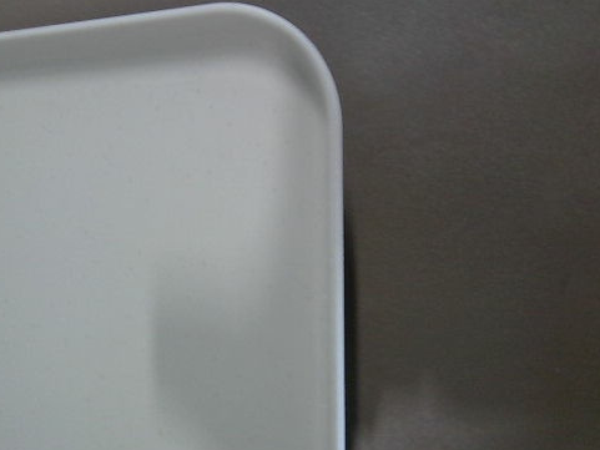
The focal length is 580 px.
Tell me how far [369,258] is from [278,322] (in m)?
0.036

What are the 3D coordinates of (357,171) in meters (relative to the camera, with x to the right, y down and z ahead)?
(0.019, -0.018, 0.189)

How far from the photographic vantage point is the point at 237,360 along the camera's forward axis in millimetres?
191

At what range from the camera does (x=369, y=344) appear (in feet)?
0.623

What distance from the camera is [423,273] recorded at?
0.609 feet

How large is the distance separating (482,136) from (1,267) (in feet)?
0.576

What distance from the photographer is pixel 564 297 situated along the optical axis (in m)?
0.177

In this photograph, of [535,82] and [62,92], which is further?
[62,92]

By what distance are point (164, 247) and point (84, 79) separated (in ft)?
0.223

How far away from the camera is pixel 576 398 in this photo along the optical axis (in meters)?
0.177

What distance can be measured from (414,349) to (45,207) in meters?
0.139

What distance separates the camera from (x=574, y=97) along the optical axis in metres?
0.176

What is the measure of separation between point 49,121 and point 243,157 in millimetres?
76

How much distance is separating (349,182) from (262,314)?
0.052m

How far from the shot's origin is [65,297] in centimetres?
20.5

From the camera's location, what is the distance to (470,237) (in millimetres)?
182

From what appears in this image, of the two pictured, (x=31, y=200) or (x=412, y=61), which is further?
(x=31, y=200)

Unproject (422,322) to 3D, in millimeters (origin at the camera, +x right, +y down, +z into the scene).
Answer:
(39, 31, 186)

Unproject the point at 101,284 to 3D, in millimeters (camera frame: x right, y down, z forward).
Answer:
(-70, 21, 202)

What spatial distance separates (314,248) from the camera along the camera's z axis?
0.184 meters
